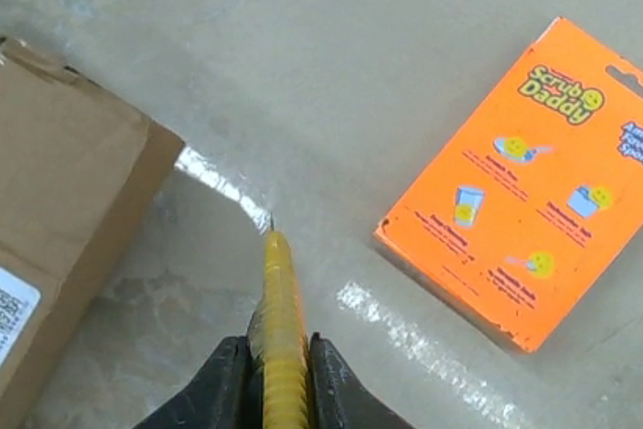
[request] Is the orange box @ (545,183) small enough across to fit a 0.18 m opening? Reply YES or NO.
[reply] YES
